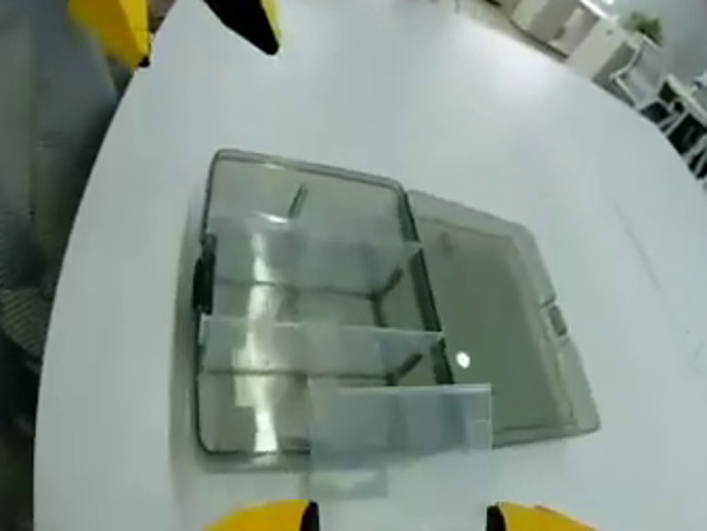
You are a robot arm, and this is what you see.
Operator: depth check: the surface at (580, 443) beyond the surface at (470, 175)?
Robot: no
Operator: Give an estimate of the distance between the surface at (384, 158) and the surface at (603, 359). In mm, please.
Robot: around 251 millimetres
Operator: Of the surface at (538, 496) and the surface at (206, 72), which sits deeper in the scene?
Robot: the surface at (206, 72)
Operator: camera to the surface at (544, 225) distance pls
In mm, please.
Robot: around 402 millimetres
Operator: Between the surface at (544, 225) and the surface at (580, 443), what's the distance, in mm?
Robot: around 218 millimetres
Operator: camera to the surface at (384, 158) distance pls
In mm, please.
Robot: around 366 millimetres
Operator: Could you estimate how far the surface at (603, 359) is from the camera, in mm?
Robot: around 322 millimetres
Operator: Taking depth into account, what's the distance between the surface at (470, 175) and the surface at (538, 496), in mm?
Robot: around 287 millimetres
